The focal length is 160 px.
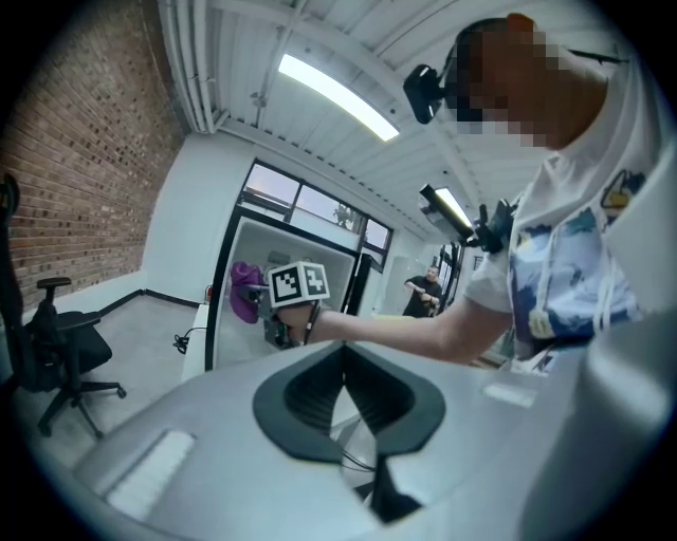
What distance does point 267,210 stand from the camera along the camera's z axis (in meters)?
2.335

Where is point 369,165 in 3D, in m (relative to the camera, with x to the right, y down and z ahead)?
(0.457, -1.517, 2.112)

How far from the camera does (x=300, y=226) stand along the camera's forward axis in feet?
8.741

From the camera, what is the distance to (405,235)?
3591mm

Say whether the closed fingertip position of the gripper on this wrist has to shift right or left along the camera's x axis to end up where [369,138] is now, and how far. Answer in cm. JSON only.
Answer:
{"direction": "right", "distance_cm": 36.1}

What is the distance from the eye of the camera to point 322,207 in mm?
2814

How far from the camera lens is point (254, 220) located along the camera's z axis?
30.8 cm

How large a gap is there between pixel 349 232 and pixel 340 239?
26.5 centimetres

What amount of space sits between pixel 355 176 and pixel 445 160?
4.767 ft

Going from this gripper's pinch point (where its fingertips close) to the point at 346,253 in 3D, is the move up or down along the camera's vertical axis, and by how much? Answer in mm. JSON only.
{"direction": "up", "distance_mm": 97}

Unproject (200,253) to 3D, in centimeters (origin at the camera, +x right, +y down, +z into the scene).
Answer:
(-190.8, -20.2, 180.5)

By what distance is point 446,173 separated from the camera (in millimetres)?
1690

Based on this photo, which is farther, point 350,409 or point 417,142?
point 417,142

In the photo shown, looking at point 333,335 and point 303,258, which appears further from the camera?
point 303,258

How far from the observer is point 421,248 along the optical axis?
392.8cm

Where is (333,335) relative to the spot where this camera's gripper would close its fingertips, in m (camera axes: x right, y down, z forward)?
(-0.016, 0.061, 0.148)

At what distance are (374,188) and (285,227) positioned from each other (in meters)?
2.841

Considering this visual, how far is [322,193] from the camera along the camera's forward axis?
2.771 metres

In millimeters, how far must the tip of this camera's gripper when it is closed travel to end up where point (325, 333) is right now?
163

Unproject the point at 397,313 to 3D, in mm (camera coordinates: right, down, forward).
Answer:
(1213, 951, 3148)

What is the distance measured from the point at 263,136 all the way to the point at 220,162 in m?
0.715

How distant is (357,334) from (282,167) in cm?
283.5

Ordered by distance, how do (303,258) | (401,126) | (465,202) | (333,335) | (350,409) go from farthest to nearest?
(465,202)
(401,126)
(303,258)
(350,409)
(333,335)

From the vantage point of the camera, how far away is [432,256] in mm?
4199

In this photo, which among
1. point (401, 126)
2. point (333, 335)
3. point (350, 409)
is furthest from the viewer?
point (401, 126)

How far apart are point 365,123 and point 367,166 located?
3.795ft

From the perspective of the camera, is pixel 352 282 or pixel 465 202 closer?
pixel 352 282
